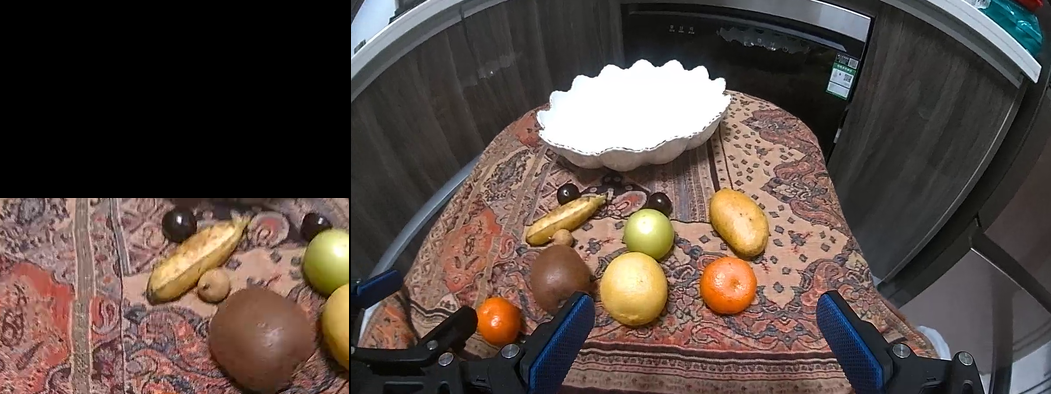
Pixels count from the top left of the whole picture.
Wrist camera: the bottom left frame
[request] Looking at this photo, what's the depth of the green apple at (334, 261)?
[reply] Around 21.3 centimeters.
[request] Looking at this photo, what's the depth of the small banana at (198, 260)?
[reply] Around 24.0 centimeters.
[request] Looking at this photo, what's the depth of the small brown nut-like fruit at (213, 284)?
[reply] Around 23.2 centimeters.
[request] Looking at this photo, what's the depth of the brown round fruit at (261, 339)?
[reply] Around 17.6 centimeters.
